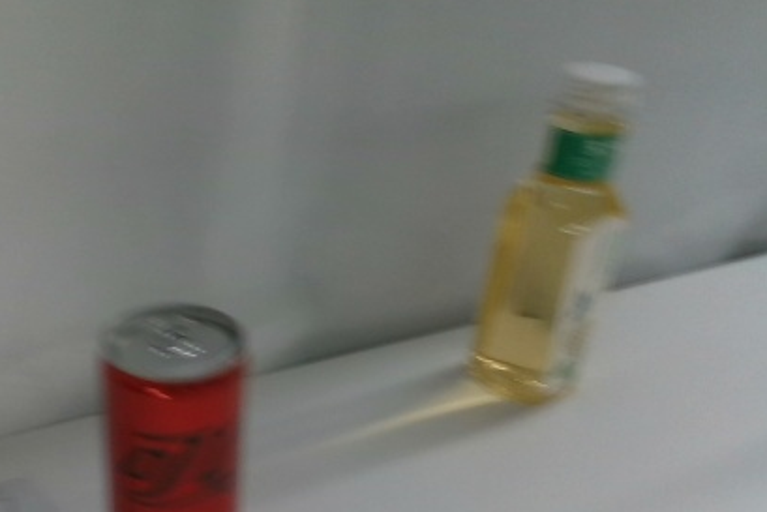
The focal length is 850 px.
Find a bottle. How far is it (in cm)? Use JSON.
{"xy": [561, 222], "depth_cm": 44.4}
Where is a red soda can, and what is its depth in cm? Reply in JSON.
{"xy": [175, 362], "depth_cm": 30.1}
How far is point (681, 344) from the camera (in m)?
0.568
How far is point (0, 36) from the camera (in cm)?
37.5
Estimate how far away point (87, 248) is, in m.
0.447
